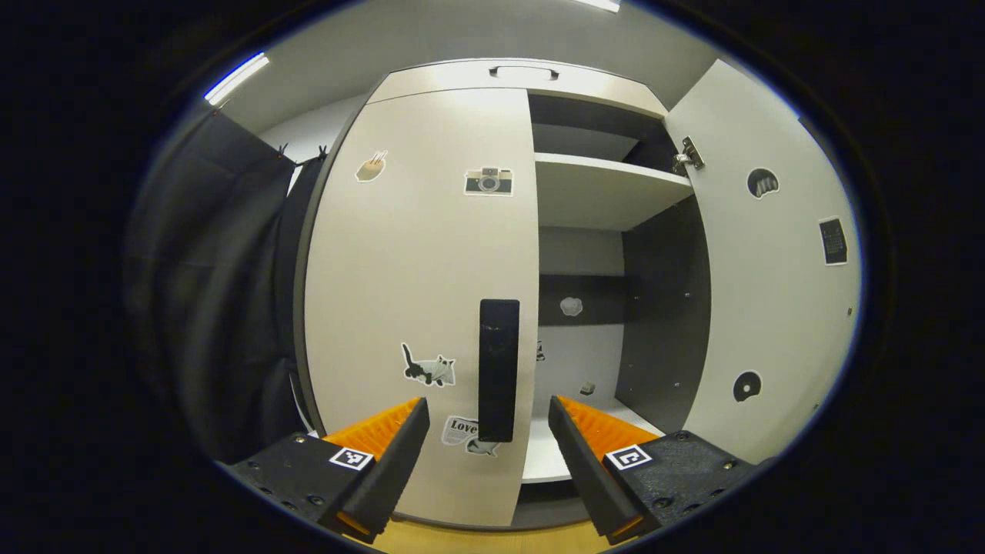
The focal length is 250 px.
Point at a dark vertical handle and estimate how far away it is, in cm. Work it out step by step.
Pixel: (497, 310)
Endpoints: (478, 370), (516, 371)
Size in the image = √((516 − 478)² + (371 − 370)²) = 38 px
Real size ≈ 2.8 cm
Depth = focal length × real size / size in the image = 250 × 2.8 / 38 = 18.4 cm
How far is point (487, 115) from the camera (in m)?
0.24
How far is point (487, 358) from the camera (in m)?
0.18
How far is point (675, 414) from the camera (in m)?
0.25
